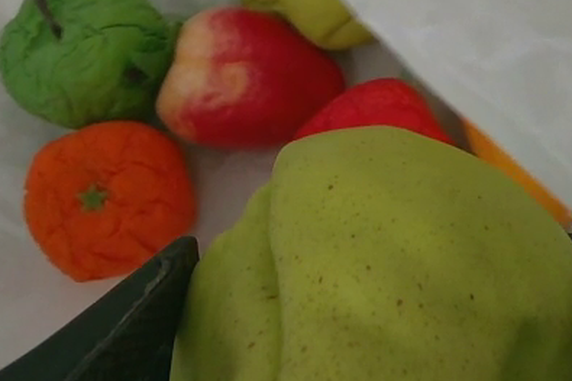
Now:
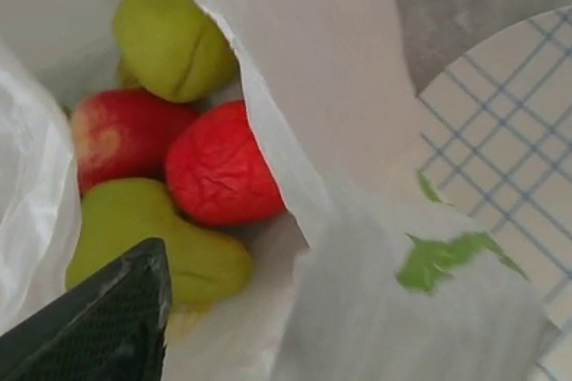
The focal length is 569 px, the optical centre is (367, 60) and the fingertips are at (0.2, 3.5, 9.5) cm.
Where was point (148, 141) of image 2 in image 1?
[280, 97]
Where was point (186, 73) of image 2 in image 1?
[348, 18]
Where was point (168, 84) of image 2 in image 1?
[324, 26]
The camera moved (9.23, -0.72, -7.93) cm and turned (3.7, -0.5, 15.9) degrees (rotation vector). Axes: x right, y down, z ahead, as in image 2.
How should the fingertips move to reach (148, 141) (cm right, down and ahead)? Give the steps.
In image 1: (280, 97)
Lens distortion: small
Without the rotation = (280, 97) rotated by (-3.7, 0.5, -15.9) degrees = (303, 156)
Shift in x = 303 - 148 = 155 px
Pixels from centre = 303 - 367 = -64 px
Depth = (focal length * move right - pixels from centre * move ahead) / shift = (569 * 9.23 - (-64) * (-7.93)) / 155 = (5251.87 - 507.52) / 155 = 4744.35 / 155 = 30.6 cm
Right of the camera = (x - centre x) * depth / focal length = (148 - 367) * 30.6 / 569 = -11.8 cm
Down from the camera = (y - centre y) * depth / focal length = (141 - 60) * 30.6 / 569 = 4.4 cm
From the fingertips = (right, down, depth) - fingertips = (-11.8, 4.4, 30.6) - (0.2, 3.5, 9.5) = (-12.0, 0.9, 21.1) cm
Is that point where the fingertips would close? no
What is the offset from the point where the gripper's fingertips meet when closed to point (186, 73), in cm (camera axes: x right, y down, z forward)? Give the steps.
In image 1: (348, 18)
Lens distortion: small
Without the rotation = (348, 18) rotated by (-3.7, 0.5, -15.9) degrees = (347, 60)
Shift in x = 347 - 186 = 161 px
Pixels from centre = 347 - 367 = -20 px
Depth = (focal length * move right - pixels from centre * move ahead) / shift = (569 * 9.23 - (-20) * (-7.93)) / 161 = (5251.87 - 158.6) / 161 = 5093.27 / 161 = 31.6 cm
Right of the camera = (x - centre x) * depth / focal length = (186 - 367) * 31.6 / 569 = -10.1 cm
Down from the camera = (y - centre y) * depth / focal length = (73 - 60) * 31.6 / 569 = 0.7 cm
From the fingertips = (right, down, depth) - fingertips = (-10.1, 0.7, 31.6) - (0.2, 3.5, 9.5) = (-10.3, -2.8, 22.1) cm
Is that point where the fingertips would close? no
